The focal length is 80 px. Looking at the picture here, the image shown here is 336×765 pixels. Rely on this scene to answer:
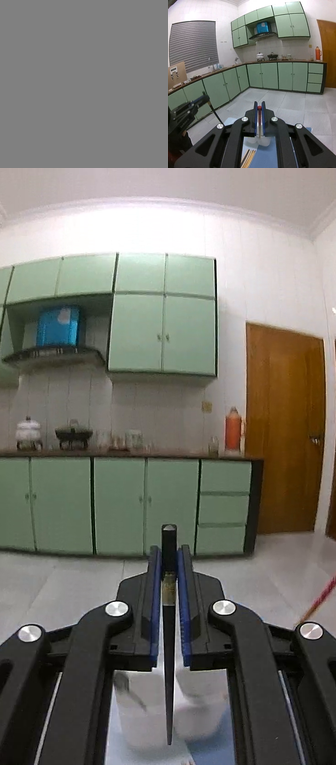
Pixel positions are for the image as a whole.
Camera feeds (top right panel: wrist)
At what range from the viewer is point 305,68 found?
1.408m

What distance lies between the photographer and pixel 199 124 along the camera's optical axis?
3.712ft

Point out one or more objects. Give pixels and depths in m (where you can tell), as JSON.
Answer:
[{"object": "red flask", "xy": [318, 53], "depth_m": 1.207}, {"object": "blue mat", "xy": [266, 155]}, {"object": "red-topped chopstick", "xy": [259, 122]}]

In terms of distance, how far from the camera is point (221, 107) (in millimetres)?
1697

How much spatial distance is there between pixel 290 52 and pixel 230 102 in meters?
2.087

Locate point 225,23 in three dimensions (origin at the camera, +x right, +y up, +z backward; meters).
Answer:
(-0.953, 1.995, -1.971)

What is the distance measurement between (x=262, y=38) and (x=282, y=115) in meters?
2.127

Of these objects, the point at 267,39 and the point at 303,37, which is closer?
the point at 303,37

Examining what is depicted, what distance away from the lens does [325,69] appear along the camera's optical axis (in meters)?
1.114

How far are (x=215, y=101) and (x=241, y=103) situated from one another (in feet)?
1.936

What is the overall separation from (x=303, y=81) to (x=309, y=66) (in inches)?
14.91

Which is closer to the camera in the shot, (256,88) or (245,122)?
(245,122)

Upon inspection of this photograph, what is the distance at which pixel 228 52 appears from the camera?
2333 mm

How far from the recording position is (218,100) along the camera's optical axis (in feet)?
5.233

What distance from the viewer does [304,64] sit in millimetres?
1392

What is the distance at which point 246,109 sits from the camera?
1490 mm

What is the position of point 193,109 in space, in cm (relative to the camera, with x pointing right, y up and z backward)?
(-12.2, -5.1, -12.5)

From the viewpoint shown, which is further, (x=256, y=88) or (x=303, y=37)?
(x=256, y=88)
